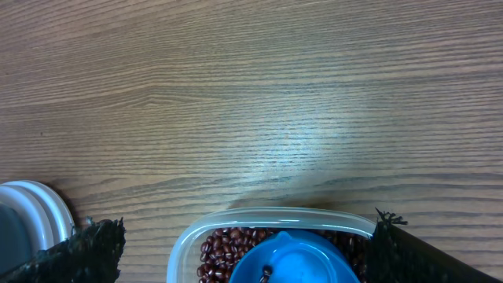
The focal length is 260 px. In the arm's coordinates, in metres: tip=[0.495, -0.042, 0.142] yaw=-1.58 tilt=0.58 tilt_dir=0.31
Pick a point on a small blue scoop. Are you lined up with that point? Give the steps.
Small blue scoop: at (306, 260)
Spot straight below the gripper: (273, 206)
Gap right in the picture ≈ 0.020 m
Gap up in the picture ≈ -0.036 m
Picture right, in the arm's axes = (cos(yaw), sin(yaw)) = (cos(-1.58), sin(-1.58)) = (-0.009, -1.000)
Picture up, in the arm's axes = (-sin(yaw), cos(yaw)) = (1.000, -0.009)
Move = gap right × picture right + gap up × picture up = 0.020 × (-0.009, -1.000) + (-0.036) × (1.000, -0.009) = (-0.036, -0.020) m
Goal = tip + move = (0.495, -0.042) + (-0.036, -0.020) = (0.459, -0.062) m
Distance to move = √((-0.036)² + (-0.020)²) = 0.041 m
Lined up (within 0.02 m)? 0.041 ≥ 0.02, so no
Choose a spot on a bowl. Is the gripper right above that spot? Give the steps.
Bowl: at (273, 217)
Spot straight below the gripper: (273, 206)
Gap right in the picture ≈ 0.000 m
Gap up in the picture ≈ -0.006 m
Picture right, in the arm's axes = (cos(yaw), sin(yaw)) = (cos(-1.58), sin(-1.58)) = (-0.009, -1.000)
Picture up, in the arm's axes = (-sin(yaw), cos(yaw)) = (1.000, -0.009)
Move = gap right × picture right + gap up × picture up = 0.000 × (-0.009, -1.000) + (-0.006) × (1.000, -0.009) = (-0.006, 0.000) m
Goal = tip + move = (0.495, -0.042) + (-0.006, 0.000) = (0.489, -0.042) m
Distance to move = √((-0.006)² + 0.000²) = 0.006 m
Lined up (within 0.02 m)? 0.006 < 0.02, so yes
